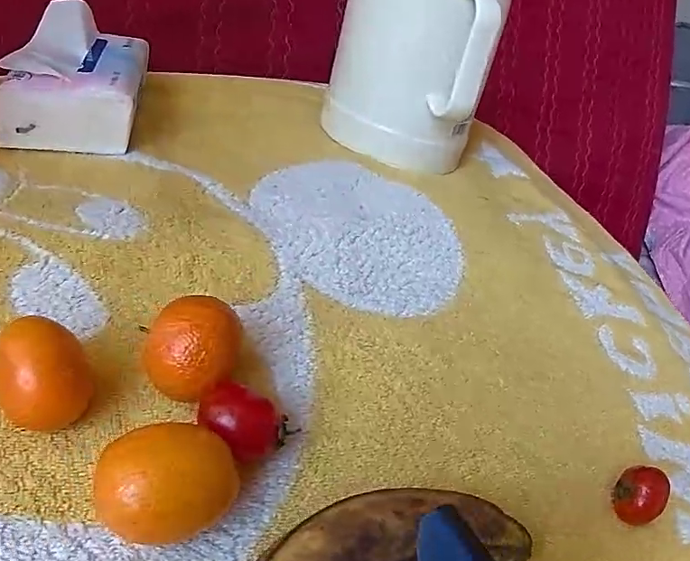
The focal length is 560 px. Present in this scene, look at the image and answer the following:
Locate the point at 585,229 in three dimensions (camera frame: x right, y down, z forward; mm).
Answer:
(208, -48, 445)

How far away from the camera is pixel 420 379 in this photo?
0.806 feet

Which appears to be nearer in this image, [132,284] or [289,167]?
[132,284]

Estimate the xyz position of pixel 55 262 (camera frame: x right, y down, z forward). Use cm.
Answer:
(-13.2, -1.1, 23.2)

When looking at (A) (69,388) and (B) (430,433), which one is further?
(B) (430,433)

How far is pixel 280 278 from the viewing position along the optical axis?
0.272 meters

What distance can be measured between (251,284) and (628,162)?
1062 millimetres

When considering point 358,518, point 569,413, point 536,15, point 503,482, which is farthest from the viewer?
point 536,15

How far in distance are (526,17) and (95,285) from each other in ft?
2.981

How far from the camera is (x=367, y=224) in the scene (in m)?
0.328

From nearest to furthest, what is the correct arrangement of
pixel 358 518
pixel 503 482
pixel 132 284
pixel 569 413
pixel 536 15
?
1. pixel 358 518
2. pixel 503 482
3. pixel 132 284
4. pixel 569 413
5. pixel 536 15

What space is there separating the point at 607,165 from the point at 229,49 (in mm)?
760

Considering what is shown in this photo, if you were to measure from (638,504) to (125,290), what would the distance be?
9.83 inches

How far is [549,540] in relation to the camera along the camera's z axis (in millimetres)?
197

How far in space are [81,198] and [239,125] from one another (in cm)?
16.3

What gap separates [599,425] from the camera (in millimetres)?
259

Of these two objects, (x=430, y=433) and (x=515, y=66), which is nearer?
(x=430, y=433)

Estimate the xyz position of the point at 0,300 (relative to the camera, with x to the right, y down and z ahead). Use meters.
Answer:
(-0.149, 0.005, 0.210)

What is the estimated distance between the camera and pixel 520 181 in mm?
476

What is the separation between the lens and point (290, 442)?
200mm

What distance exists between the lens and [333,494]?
0.615 ft

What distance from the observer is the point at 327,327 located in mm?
256

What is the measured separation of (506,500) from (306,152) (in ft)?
0.924
